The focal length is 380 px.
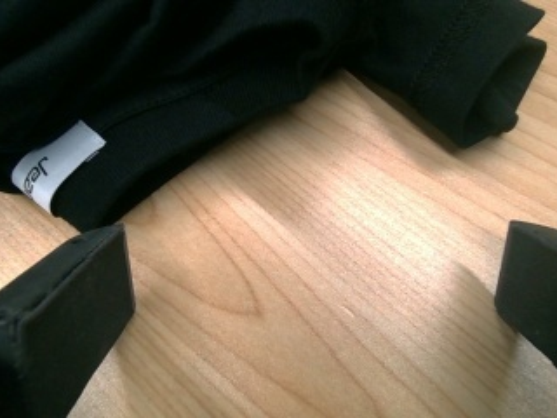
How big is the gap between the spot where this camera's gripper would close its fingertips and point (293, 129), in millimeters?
33

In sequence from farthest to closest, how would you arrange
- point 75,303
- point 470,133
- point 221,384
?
point 470,133 > point 221,384 > point 75,303

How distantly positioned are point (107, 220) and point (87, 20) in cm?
5.0

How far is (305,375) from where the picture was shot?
89 millimetres

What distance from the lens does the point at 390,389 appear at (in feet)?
0.287

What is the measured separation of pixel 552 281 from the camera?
6.9 centimetres

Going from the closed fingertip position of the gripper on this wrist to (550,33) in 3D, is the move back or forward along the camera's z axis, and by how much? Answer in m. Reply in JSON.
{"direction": "forward", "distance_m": 0.030}

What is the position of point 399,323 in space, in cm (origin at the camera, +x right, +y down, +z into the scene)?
(3.0, 2.8, 9.4)

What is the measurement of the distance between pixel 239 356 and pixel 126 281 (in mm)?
32

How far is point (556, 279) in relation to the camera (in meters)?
0.069

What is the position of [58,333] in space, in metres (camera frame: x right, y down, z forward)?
(-0.034, 0.019, 0.058)

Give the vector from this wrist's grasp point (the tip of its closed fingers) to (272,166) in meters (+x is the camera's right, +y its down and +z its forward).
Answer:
(-0.010, -0.019, 0.002)

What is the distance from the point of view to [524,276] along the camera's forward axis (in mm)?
76

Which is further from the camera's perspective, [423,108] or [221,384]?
[423,108]

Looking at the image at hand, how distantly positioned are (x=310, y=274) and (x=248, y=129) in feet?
0.167

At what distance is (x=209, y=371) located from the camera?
8.9cm

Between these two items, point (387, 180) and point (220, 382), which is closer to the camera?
point (220, 382)

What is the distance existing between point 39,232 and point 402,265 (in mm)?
101

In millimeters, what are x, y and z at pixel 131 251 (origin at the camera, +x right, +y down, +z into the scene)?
(-40, 12, 102)

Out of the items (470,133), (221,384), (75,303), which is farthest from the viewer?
(470,133)

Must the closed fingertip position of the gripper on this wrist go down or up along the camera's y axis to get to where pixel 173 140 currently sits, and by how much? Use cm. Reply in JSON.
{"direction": "up", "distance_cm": 2.5}

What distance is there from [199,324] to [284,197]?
4.2 centimetres

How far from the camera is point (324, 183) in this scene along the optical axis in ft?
0.368

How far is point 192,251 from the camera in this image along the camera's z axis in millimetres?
102

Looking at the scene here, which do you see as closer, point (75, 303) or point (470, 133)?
point (75, 303)

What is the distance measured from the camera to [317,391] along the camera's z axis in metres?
0.087

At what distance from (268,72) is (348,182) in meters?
0.039
